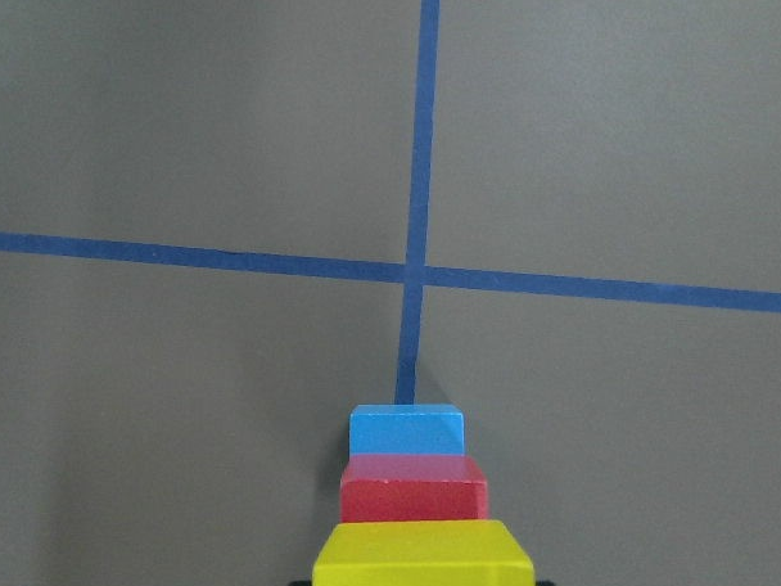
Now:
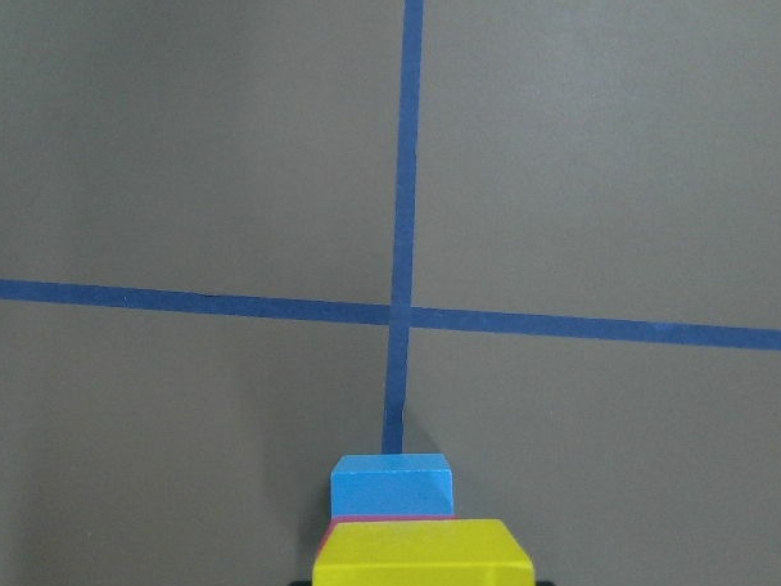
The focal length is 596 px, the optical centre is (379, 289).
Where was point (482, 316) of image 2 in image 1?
[493, 276]
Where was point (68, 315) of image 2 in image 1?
[100, 269]
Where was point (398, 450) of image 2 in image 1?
[411, 400]
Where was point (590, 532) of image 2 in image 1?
[591, 481]
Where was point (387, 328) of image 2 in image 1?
[402, 286]
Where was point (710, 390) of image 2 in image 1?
[711, 349]
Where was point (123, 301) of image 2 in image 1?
[152, 257]
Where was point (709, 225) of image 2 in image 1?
[714, 191]
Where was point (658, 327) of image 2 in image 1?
[662, 288]
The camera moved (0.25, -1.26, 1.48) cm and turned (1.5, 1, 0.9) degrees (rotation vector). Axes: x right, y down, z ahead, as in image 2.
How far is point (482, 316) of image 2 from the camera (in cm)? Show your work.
Same point in image 1: (493, 276)
Lens distortion: small
Corrected for the turn = (493, 276) rotated by (-1.5, -1, -0.9) degrees = (482, 290)
Parallax in y = 290 - 316 = -26 px
Pixels from centre = 290 - 289 = 1 px
Depth = (focal length * move down - pixels from centre * move ahead) / parallax = (596 * (-1.26) - 1 * 1.48) / (-26) = (-750.96 - 1.48) / (-26) = -752.44 / (-26) = 28.9 cm
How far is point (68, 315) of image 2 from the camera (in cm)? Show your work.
Same point in image 1: (100, 269)
Lens distortion: small
Corrected for the turn = (100, 269) rotated by (-1.5, -1, -0.9) degrees = (87, 289)
Parallax in y = 289 - 315 = -26 px
Pixels from centre = 289 - 289 = 0 px
Depth = (focal length * move down - pixels from centre * move ahead) / parallax = (596 * (-1.26) - 0 * 1.48) / (-26) = (-750.96 - 0) / (-26) = -750.96 / (-26) = 28.9 cm
